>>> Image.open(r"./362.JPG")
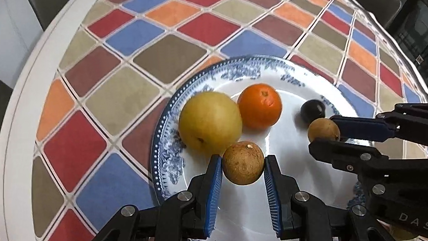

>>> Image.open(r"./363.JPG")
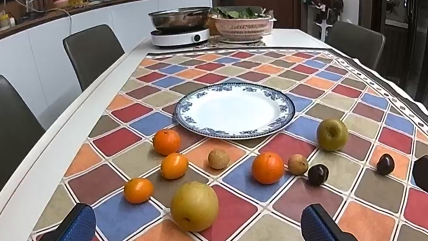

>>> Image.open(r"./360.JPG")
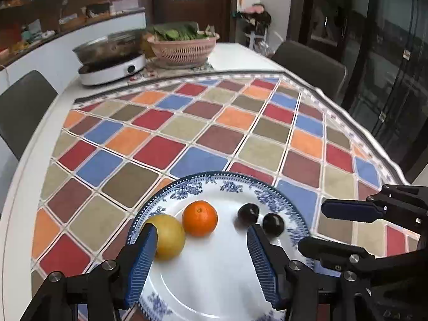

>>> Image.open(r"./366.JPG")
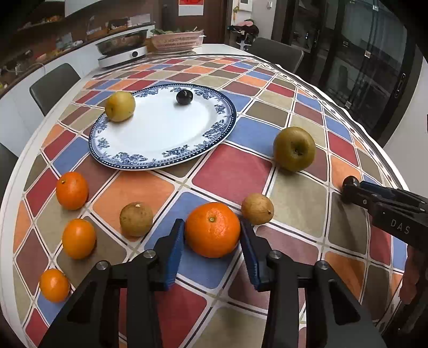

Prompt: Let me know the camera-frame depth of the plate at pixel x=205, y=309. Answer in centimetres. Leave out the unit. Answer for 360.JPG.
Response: 16.6

